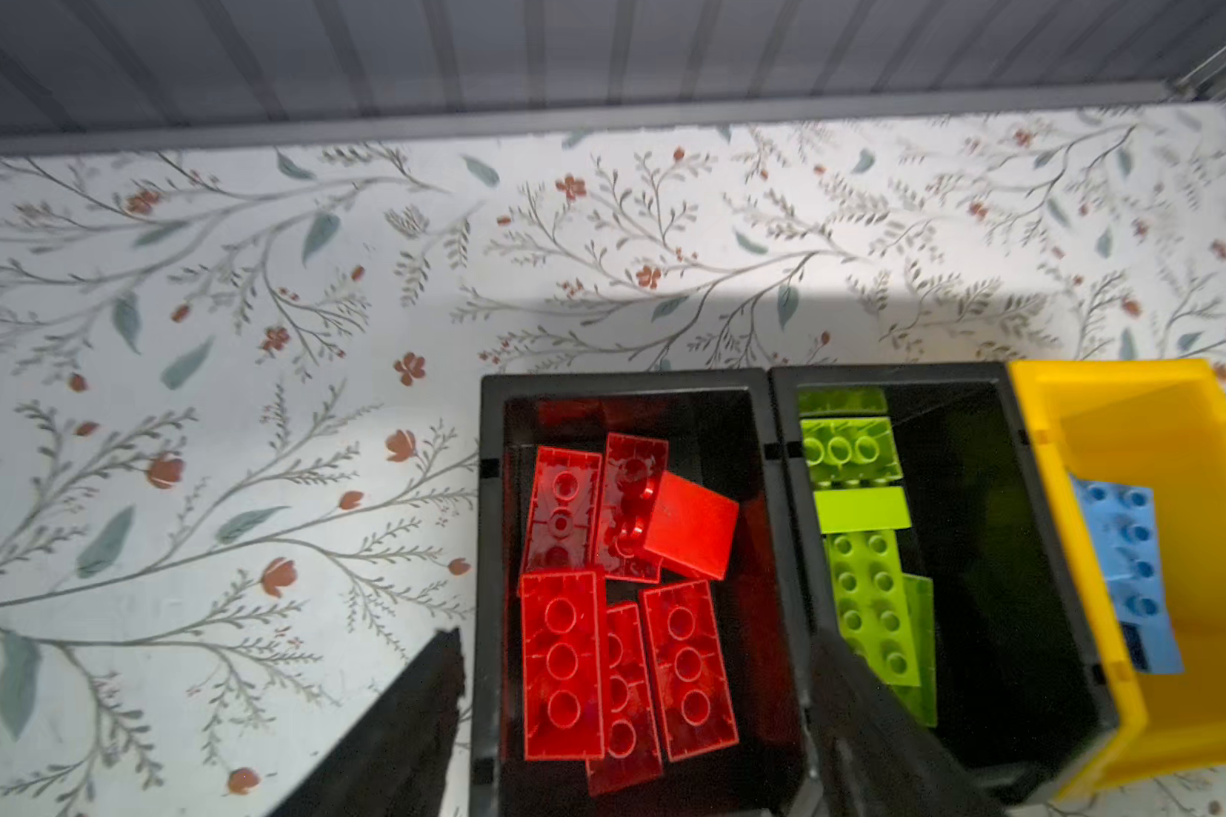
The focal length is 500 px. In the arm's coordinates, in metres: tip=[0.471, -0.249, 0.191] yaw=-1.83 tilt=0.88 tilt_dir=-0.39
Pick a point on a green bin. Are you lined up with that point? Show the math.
Green bin: pixel (883, 376)
Where the gripper would land if it went straight down: (587, 626)
Gap right in the image ≈ 0.126 m
Gap up in the image ≈ 0.094 m
Image right, in the arm's axes = (cos(yaw), sin(yaw)) = (cos(-1.83), sin(-1.83)) = (-0.256, -0.967)
Image up, in the arm's axes = (-sin(yaw), cos(yaw)) = (0.967, -0.256)
Move = gap right × image right + gap up × image up = 0.126 × (-0.256, -0.967) + 0.094 × (0.967, -0.256) = (0.059, -0.146) m
Target = tip + move = (0.471, -0.249) + (0.059, -0.146) = (0.530, -0.395) m
Length of the move = √(0.059² + (-0.146)²) = 0.157 m
Lined up (within 0.02 m)? 0.157 ≥ 0.02, so no
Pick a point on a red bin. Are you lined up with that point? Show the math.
Red bin: pixel (613, 381)
Where the gripper would land if it went straight down: (587, 626)
Gap right in the image ≈ 0.005 m
Gap up in the image ≈ 0.086 m
Image right, in the arm's axes = (cos(yaw), sin(yaw)) = (cos(-1.83), sin(-1.83)) = (-0.256, -0.967)
Image up, in the arm's axes = (-sin(yaw), cos(yaw)) = (0.967, -0.256)
Move = gap right × image right + gap up × image up = 0.005 × (-0.256, -0.967) + 0.086 × (0.967, -0.256) = (0.082, -0.027) m
Target = tip + move = (0.471, -0.249) + (0.082, -0.027) = (0.553, -0.276) m
Length of the move = √(0.082² + (-0.027)²) = 0.086 m
Lined up (within 0.02 m)? 0.086 ≥ 0.02, so no
